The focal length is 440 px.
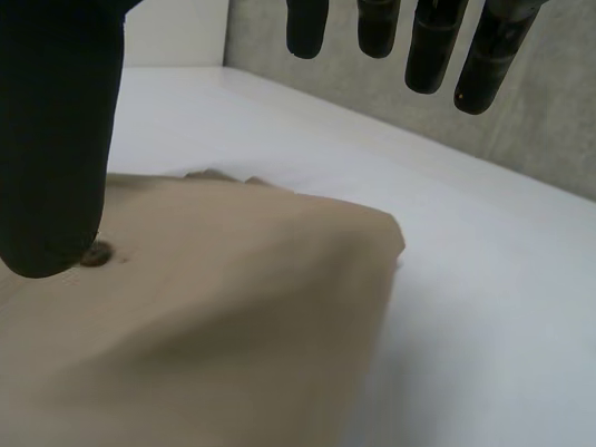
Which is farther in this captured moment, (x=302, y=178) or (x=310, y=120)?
(x=310, y=120)

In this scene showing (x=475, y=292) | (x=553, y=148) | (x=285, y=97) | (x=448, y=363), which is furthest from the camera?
(x=285, y=97)

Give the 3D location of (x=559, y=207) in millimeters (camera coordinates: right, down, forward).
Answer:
(307, -18, 516)

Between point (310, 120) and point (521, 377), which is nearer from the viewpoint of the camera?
point (521, 377)

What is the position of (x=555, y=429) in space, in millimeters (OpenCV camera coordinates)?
(127, 102, 221)

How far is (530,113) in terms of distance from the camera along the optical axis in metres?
0.59

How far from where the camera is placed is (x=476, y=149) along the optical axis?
0.65m

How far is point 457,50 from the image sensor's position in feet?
2.04

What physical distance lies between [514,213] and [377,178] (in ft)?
0.49

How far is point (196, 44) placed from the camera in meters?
0.84

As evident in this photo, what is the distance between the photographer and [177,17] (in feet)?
2.58

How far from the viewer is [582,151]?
56.1 cm

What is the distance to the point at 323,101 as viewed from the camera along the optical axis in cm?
77.9

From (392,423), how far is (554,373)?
0.375 ft

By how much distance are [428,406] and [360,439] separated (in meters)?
0.04

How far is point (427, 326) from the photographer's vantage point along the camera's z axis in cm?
27.2

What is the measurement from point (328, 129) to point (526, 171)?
11.07 inches

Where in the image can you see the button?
[97, 255]
